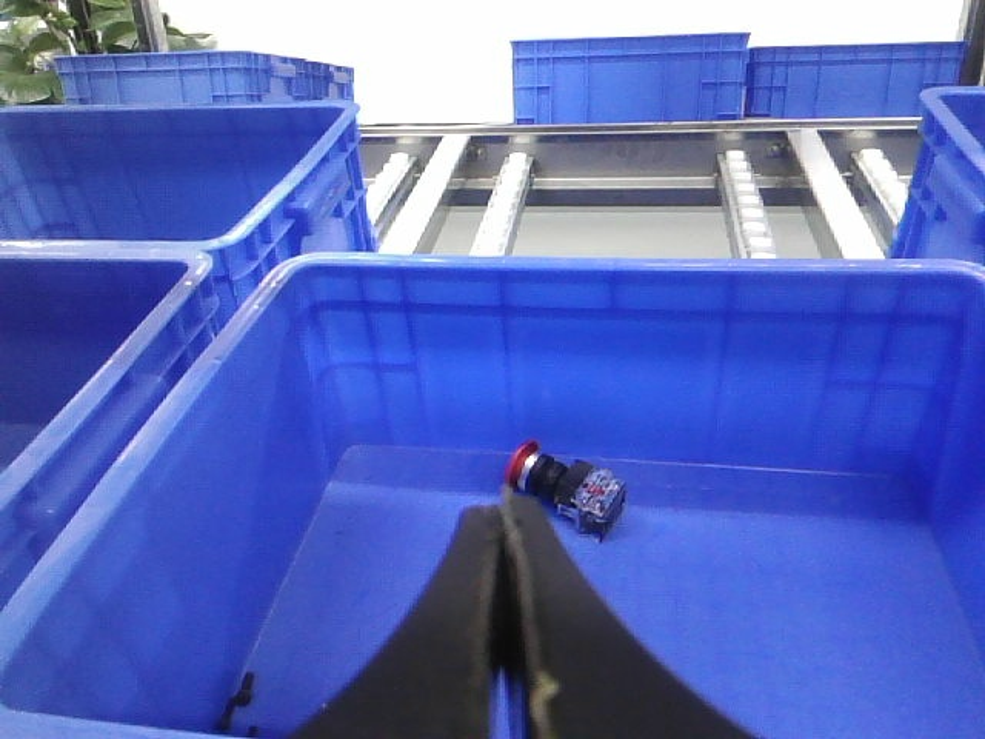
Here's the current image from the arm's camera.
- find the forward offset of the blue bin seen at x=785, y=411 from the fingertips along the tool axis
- 35.6 cm
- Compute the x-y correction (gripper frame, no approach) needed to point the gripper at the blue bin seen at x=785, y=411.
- 18.9 cm to the right, 14.0 cm down
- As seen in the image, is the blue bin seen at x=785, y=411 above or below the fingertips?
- above
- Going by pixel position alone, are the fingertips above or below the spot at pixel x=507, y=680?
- above
